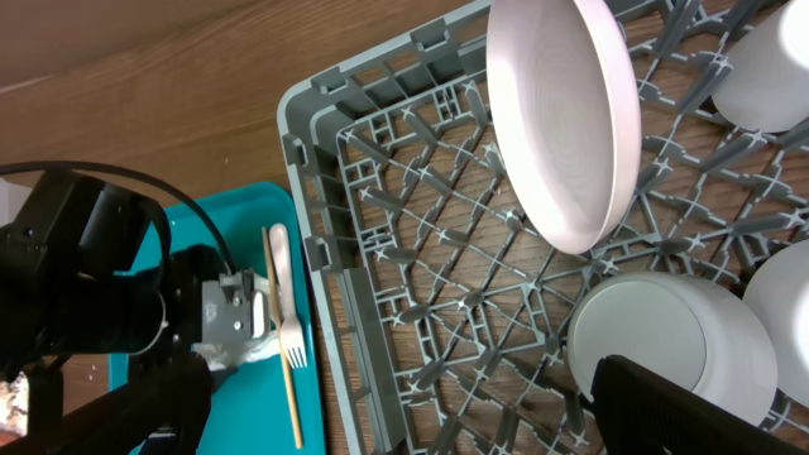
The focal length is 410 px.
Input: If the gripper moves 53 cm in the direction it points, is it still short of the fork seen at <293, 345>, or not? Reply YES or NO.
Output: NO
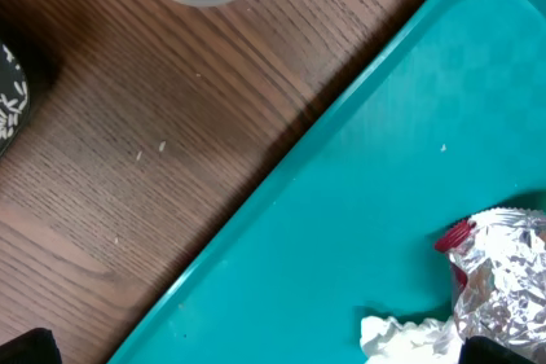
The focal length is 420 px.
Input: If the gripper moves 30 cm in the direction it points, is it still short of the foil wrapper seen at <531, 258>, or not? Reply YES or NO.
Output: NO
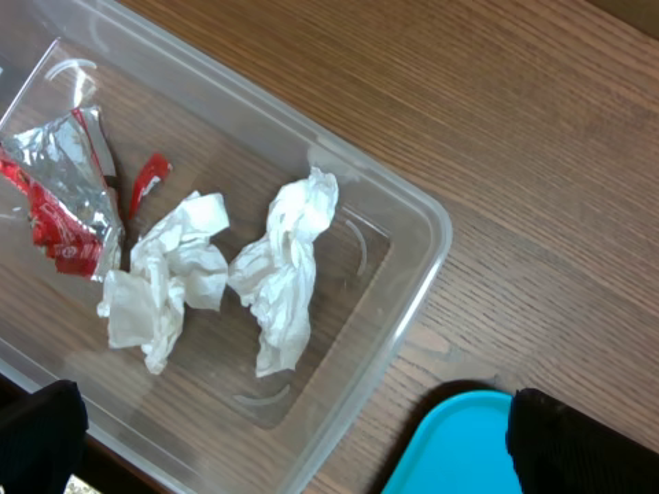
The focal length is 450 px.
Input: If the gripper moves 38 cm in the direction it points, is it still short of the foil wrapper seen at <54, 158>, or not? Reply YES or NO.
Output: NO
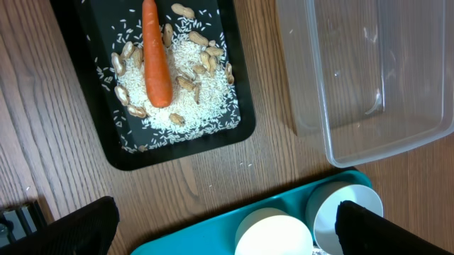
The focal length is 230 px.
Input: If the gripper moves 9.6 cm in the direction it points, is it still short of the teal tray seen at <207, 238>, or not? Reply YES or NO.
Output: YES
